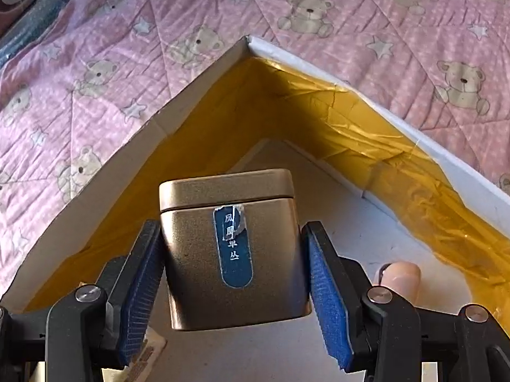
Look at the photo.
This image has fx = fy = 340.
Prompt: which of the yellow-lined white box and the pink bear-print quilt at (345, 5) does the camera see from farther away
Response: The pink bear-print quilt is more distant.

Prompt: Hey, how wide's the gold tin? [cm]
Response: Something like 4.3 cm.

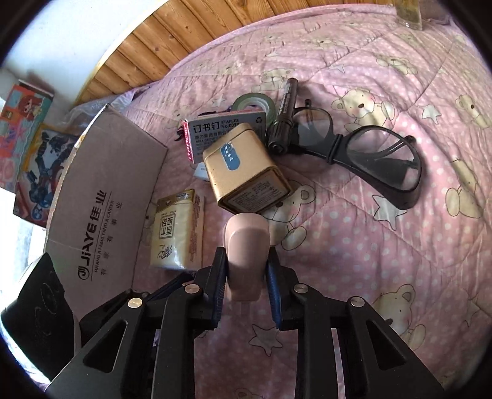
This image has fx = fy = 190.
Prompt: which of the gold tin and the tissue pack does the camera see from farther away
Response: The tissue pack is more distant.

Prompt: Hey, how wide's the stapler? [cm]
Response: Something like 2.3 cm.

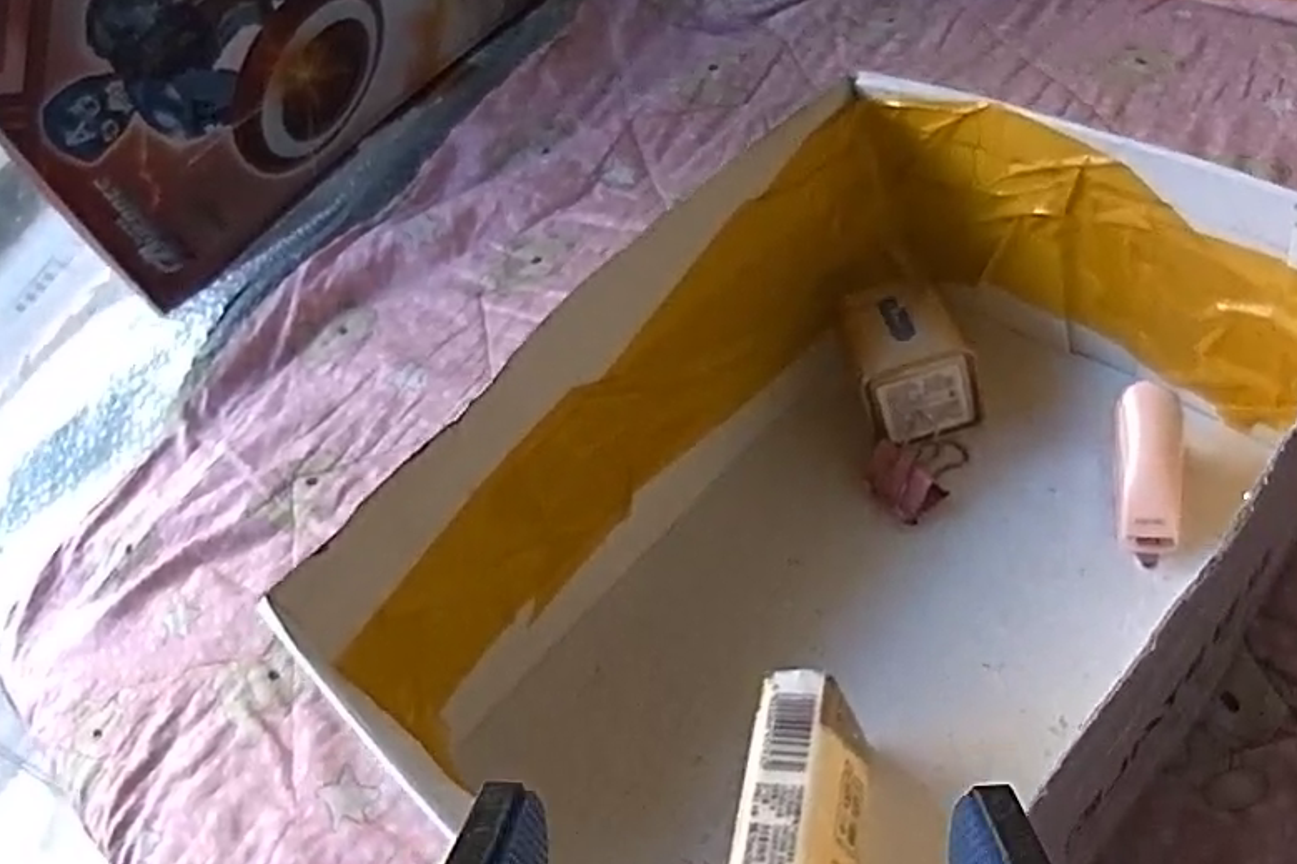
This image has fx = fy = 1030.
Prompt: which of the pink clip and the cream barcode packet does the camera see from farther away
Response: The pink clip is more distant.

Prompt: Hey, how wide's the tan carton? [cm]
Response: Something like 4.5 cm.

